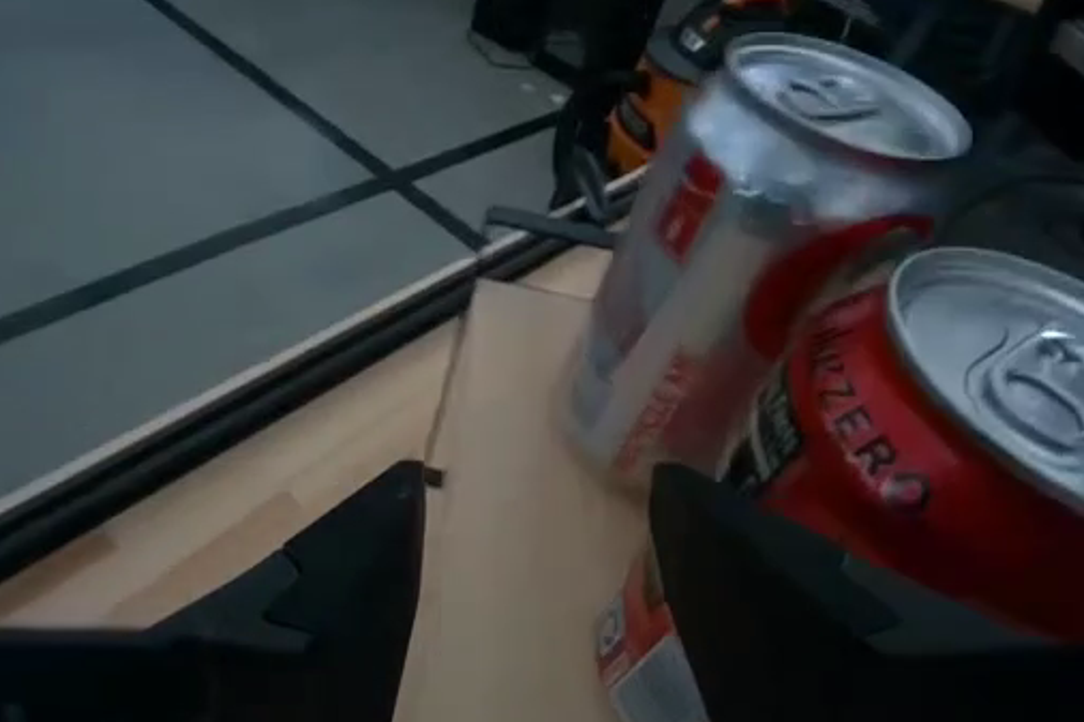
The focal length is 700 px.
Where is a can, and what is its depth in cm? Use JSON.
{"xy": [815, 142], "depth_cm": 13.6}
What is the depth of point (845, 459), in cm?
9.2
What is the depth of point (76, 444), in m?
1.272
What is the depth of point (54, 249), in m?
1.578
